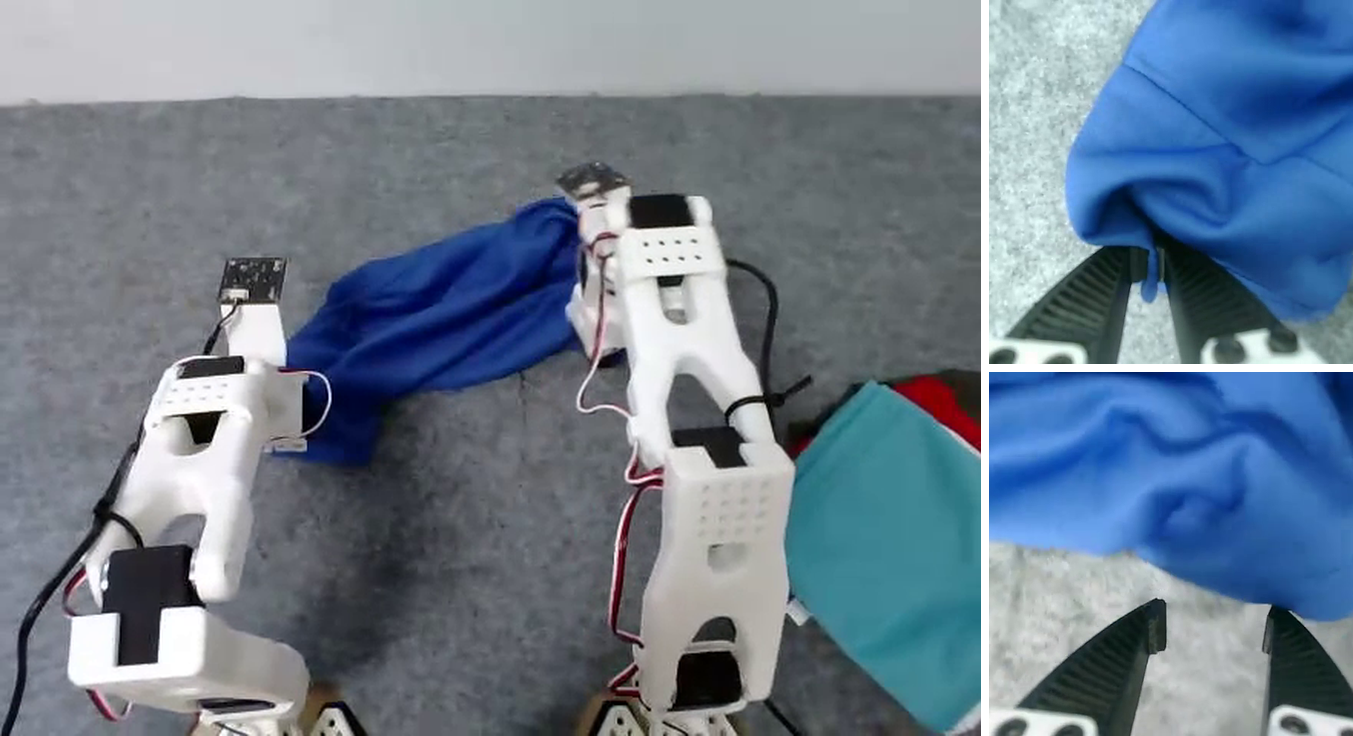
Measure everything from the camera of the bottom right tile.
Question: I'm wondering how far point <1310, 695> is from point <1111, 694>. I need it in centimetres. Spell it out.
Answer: five centimetres

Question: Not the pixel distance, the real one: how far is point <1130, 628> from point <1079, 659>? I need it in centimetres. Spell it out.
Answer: two centimetres

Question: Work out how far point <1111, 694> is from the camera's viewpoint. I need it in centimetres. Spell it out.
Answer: nine centimetres

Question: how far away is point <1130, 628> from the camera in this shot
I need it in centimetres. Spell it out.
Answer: eleven centimetres

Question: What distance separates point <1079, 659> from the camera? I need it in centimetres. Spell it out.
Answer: ten centimetres

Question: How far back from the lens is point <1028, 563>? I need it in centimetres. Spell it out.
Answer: fifteen centimetres

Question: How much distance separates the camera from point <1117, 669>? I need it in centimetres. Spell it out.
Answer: ten centimetres

